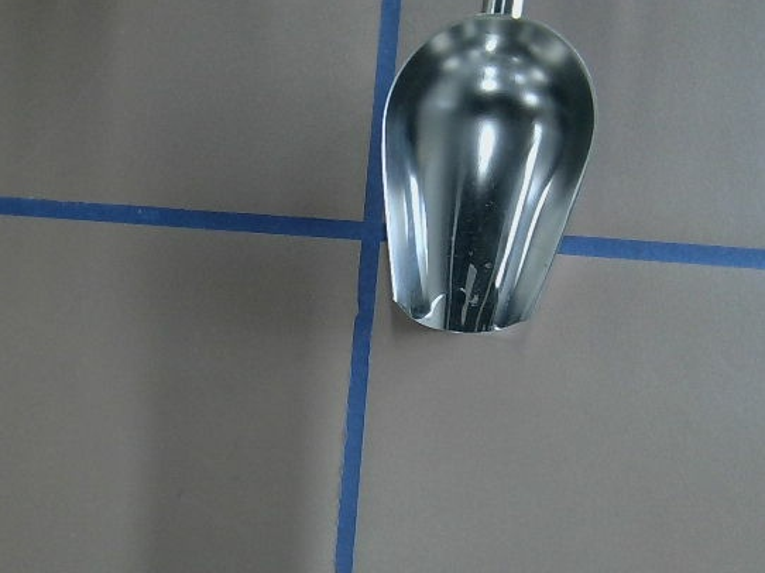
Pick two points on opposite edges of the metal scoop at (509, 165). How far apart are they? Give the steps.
Real size ≈ 9.5 cm
Endpoints: (381, 165), (586, 165)
Size in pixels = 586 - 381 = 205 px
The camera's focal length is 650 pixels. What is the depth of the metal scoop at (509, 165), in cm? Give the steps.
Depth = focal length × real size / size in pixels = 650 × 9.5 / 205 = 30.1 cm
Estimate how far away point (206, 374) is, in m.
0.35
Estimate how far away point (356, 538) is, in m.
0.35
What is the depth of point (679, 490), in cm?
33.9
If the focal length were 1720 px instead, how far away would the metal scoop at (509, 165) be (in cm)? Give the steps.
Depth = focal length × real size / size in pixels = 1720 × 9.5 / 205 = 79.7 cm
